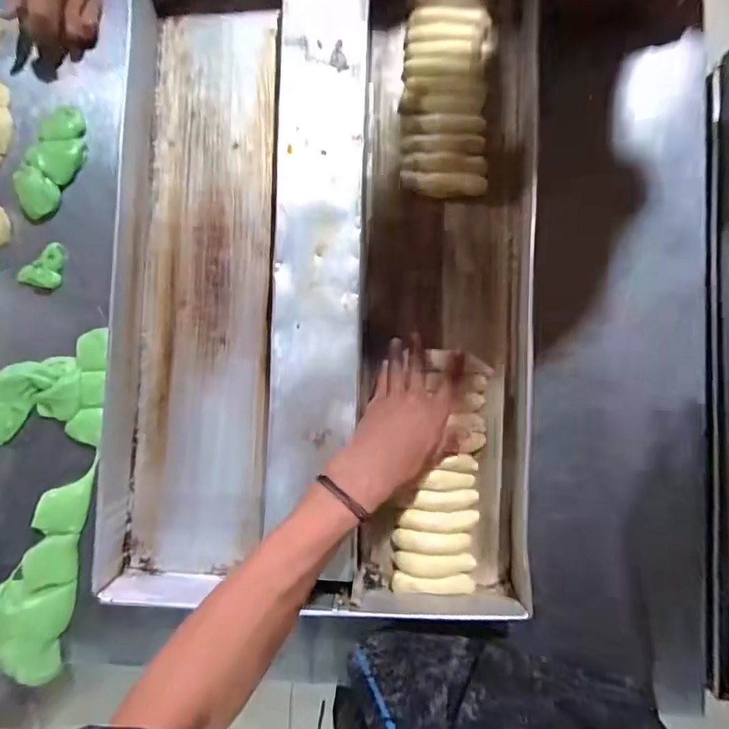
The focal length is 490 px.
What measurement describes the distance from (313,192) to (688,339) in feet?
1.440

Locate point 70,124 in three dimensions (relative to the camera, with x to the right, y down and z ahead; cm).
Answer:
(-36.9, -30.0, 57.6)

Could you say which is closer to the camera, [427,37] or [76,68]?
[427,37]

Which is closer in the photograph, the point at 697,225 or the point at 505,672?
the point at 505,672

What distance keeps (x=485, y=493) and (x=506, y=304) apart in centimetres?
21.2

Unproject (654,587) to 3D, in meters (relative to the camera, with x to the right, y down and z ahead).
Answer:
(0.307, 0.235, 0.549)

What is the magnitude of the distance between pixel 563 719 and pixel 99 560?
0.473m

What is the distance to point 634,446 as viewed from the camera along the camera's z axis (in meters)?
0.553

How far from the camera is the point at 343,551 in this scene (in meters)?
0.494

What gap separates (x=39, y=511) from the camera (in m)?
0.550

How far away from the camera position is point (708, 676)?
560 mm

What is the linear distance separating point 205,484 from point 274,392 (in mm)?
156

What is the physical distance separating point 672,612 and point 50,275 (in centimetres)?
79.5

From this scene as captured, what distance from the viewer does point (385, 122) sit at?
55.5 centimetres

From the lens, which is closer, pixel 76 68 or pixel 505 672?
pixel 505 672

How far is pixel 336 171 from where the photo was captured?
498mm

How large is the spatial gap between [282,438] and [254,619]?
6.72 inches

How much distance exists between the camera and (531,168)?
0.498 metres

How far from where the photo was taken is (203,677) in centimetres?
35.0

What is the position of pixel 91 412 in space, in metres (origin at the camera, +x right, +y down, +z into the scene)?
(-0.317, 0.054, 0.553)

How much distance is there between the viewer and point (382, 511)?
572 millimetres
